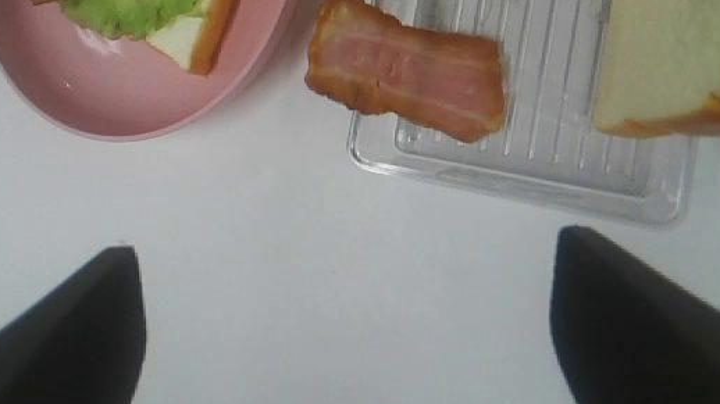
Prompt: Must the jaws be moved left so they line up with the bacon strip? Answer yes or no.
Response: no

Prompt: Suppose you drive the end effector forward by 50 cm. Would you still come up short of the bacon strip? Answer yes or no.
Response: no

